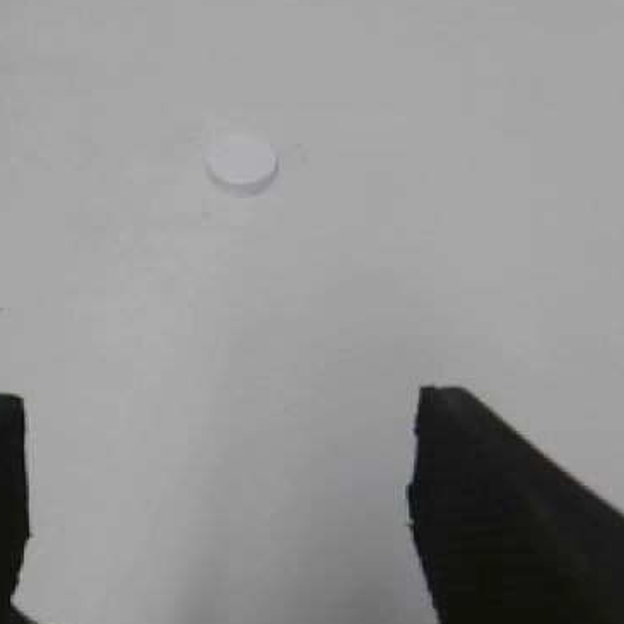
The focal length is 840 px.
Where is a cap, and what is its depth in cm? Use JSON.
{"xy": [241, 164], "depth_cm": 46.4}
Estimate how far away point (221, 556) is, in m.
0.345
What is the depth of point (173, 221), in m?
0.453
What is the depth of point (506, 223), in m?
0.460
